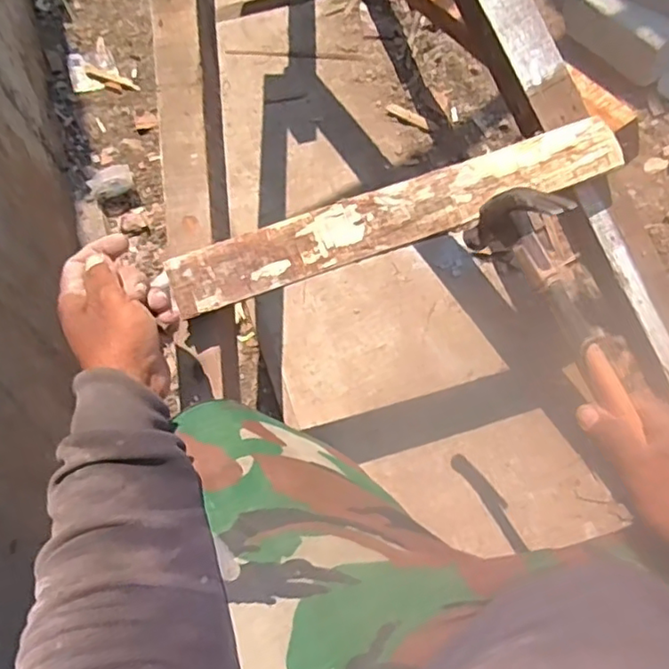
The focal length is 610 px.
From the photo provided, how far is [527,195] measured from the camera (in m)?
0.46

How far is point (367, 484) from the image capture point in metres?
0.50

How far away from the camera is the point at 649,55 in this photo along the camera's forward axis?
92.3cm

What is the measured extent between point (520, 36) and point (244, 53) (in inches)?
28.71

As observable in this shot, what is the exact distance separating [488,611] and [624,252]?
1.275 ft

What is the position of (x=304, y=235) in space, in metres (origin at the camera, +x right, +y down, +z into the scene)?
(-0.028, -0.092, 0.567)

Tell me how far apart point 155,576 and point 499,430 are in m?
0.61

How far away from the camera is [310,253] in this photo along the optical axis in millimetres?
569

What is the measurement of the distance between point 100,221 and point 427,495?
725mm

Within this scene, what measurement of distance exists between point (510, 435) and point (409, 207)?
445 mm

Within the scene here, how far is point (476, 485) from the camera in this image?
85.1 cm

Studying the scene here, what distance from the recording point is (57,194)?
1023mm

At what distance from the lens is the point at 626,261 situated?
0.63 m

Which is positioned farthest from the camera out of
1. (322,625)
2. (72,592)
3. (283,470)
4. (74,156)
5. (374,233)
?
(74,156)

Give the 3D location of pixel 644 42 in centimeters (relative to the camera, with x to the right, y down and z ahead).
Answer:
(46.4, -43.7, 91.5)

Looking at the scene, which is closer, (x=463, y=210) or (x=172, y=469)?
(x=172, y=469)

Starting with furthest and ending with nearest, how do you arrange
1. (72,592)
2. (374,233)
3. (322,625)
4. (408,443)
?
1. (408,443)
2. (374,233)
3. (322,625)
4. (72,592)

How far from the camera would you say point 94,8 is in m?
1.31

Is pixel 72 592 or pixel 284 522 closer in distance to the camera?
pixel 72 592

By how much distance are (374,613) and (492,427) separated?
50.4cm

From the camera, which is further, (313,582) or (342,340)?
(342,340)

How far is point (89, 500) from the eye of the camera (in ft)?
1.29

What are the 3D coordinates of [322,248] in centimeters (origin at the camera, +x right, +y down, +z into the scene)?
(-1.1, -8.0, 56.9)
